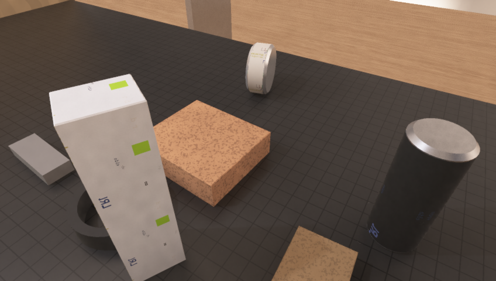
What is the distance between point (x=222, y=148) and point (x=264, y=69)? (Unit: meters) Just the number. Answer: 0.176
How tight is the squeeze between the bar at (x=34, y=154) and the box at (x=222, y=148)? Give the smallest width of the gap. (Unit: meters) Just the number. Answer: 0.082
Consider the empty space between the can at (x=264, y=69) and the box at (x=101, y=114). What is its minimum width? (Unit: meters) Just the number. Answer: 0.271
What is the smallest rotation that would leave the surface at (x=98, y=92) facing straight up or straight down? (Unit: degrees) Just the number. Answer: 0
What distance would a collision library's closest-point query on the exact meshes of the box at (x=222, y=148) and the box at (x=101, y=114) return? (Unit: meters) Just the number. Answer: 0.049
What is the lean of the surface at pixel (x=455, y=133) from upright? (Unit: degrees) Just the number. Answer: 90
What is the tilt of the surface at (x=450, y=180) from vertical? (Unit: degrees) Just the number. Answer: 0
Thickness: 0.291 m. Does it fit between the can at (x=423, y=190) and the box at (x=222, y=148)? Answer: no
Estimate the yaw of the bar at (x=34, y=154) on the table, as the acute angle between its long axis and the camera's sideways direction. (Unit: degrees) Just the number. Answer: 36
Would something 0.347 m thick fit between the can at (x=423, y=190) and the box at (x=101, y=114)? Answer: no
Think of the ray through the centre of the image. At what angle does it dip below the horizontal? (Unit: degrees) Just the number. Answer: 40
